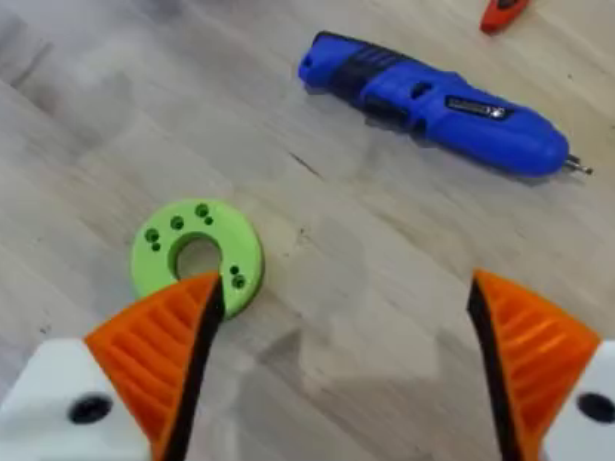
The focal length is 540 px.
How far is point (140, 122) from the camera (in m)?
0.399
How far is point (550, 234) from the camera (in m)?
0.392
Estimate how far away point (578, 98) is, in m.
0.415
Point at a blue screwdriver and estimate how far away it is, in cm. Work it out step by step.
Position in the image: (434, 103)
Endpoints: (306, 50), (566, 160)
Apparent size = sqrt((566 - 306)^2 + (160 - 50)^2) = 282 px
True size: about 19.6 cm
Distance from the camera = focal length * true size / apparent size = 540 * 19.6 / 282 = 37.5 cm
